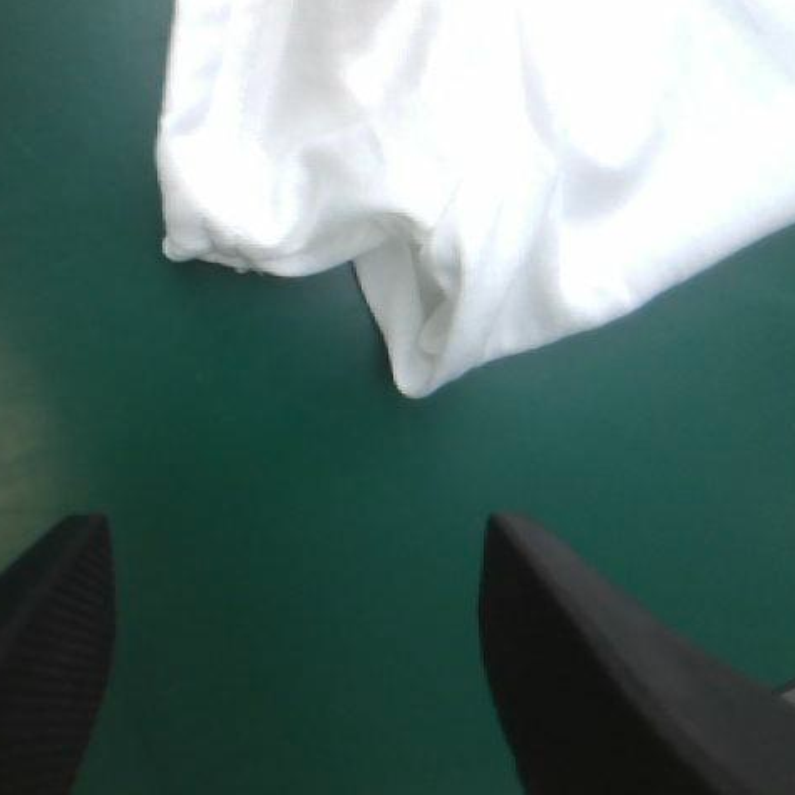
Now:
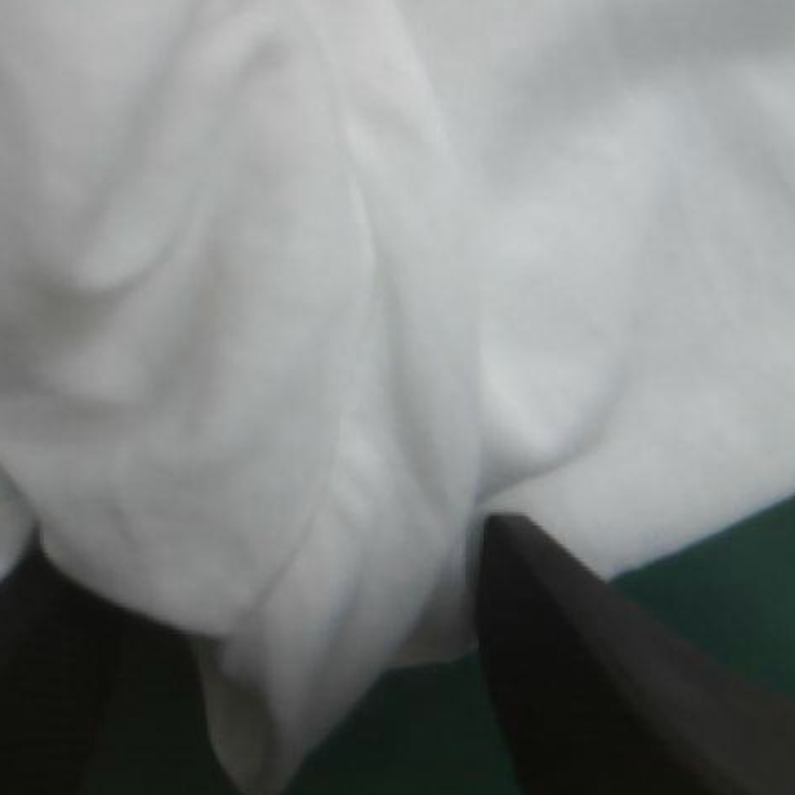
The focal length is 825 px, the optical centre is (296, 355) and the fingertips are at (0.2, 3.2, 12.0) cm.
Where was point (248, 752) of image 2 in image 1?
[420, 373]
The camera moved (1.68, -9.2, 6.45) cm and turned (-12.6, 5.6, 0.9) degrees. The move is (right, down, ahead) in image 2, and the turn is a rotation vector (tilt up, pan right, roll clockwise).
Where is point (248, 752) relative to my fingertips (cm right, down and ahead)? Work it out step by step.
Match in image 1: (420, 373)
Lens distortion: small
Corrected for the turn = (420, 373) rotated by (12.6, -5.6, -0.9) degrees = (339, 189)
Parallax in y = 189 − 752 = -563 px
Pixels from centre = 189 − 355 = -166 px
Depth = (focal length × move down − pixels from centre × move ahead) ÷ parallax = (825 × (-9.2) − (-166) × 6.45) ÷ (-563) = (-7590 − (-1070.7)) ÷ (-563) = -6519.3 ÷ (-563) = 11.6 cm
Right of the camera = (x − centre x) × depth ÷ focal length = (248 − 296) × 11.6 ÷ 825 = -0.7 cm
Down from the camera = (y − centre y) × depth ÷ focal length = (752 − 355) × 11.6 ÷ 825 = 5.6 cm
Offset = (right, down, depth) − fingertips = (-0.7, 5.6, 11.6) − (0.2, 3.2, 12.0) = (-0.9, 2.4, -0.4) cm
Would the fingertips close on that exact spot? no
